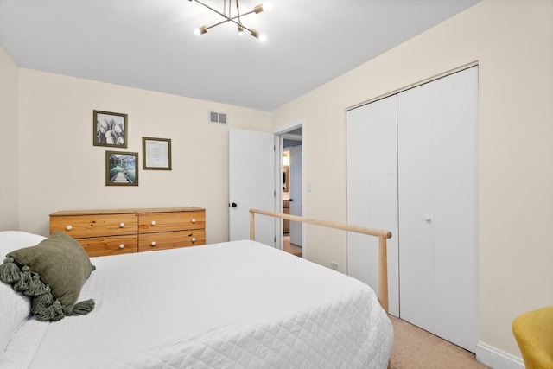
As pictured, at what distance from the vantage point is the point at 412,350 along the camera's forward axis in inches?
74.6

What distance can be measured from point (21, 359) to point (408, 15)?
8.85ft

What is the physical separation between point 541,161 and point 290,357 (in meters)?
1.73

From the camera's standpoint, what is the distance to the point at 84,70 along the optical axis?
2773mm

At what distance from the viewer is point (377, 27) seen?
2.03 m

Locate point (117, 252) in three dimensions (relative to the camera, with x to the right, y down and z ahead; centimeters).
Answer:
(-166, 71, 275)

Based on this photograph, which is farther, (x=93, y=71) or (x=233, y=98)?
(x=233, y=98)

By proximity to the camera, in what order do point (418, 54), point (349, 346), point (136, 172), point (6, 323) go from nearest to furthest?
1. point (6, 323)
2. point (349, 346)
3. point (418, 54)
4. point (136, 172)

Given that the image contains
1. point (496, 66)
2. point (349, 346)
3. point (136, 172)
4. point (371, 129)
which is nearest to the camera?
point (349, 346)

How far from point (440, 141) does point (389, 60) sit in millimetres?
897

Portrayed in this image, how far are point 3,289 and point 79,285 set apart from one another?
1.04ft

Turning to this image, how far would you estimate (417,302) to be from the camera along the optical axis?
2.20 m

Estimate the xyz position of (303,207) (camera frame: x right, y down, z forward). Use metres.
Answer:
(0.36, 0.31, 3.44)

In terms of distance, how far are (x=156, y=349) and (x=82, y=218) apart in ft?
7.53

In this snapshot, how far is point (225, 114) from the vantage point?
389 cm

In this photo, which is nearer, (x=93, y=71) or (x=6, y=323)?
(x=6, y=323)

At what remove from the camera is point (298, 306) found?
1191 mm

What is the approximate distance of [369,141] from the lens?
103 inches

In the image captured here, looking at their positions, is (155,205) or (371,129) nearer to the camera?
(371,129)

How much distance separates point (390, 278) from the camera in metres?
2.41

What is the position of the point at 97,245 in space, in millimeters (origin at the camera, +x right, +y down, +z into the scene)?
(-1812, 620, 2654)

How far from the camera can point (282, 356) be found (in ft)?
3.46

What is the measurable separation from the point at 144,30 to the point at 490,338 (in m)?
3.32
